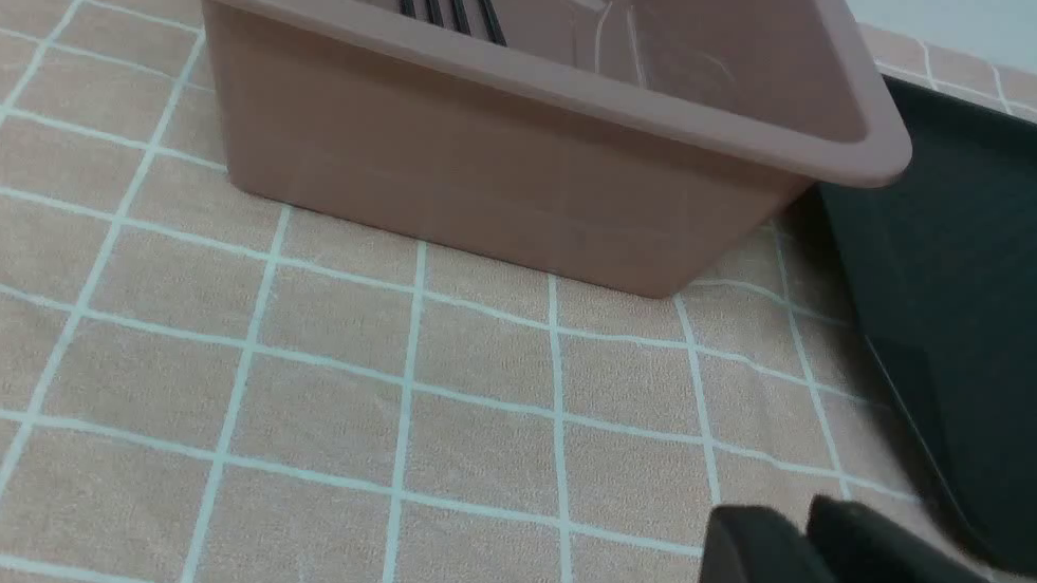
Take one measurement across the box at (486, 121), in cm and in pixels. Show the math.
Actual size ≈ 21.3 cm
Edges: (223, 121), (903, 121)
Size in pixels = 903 − 223 = 680 px
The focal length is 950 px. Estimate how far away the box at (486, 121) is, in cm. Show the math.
Distance from the camera = focal length × actual size / size in pixels = 950 × 21.3 / 680 = 29.8 cm
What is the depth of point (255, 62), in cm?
27.4
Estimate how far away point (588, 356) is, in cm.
32.3
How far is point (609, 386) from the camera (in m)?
0.316
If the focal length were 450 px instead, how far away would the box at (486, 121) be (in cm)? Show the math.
Distance from the camera = focal length × actual size / size in pixels = 450 × 21.3 / 680 = 14.1 cm
